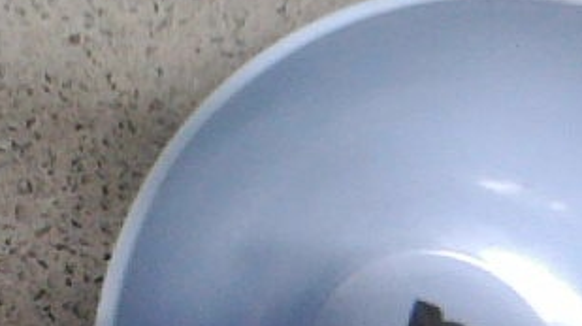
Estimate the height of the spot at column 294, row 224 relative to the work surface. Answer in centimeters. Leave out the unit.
1.6
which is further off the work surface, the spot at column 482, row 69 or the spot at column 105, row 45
spot at column 482, row 69
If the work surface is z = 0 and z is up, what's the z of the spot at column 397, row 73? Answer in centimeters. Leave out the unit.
3.9
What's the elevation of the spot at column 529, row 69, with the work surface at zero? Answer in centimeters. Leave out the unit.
4.0
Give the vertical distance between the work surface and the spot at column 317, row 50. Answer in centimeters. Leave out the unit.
5.3
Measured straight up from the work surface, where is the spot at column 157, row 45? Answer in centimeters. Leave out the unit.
0.0
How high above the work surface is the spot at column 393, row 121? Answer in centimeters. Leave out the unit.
2.8
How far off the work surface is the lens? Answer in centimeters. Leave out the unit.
20.0
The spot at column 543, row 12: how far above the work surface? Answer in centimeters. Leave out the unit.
5.3
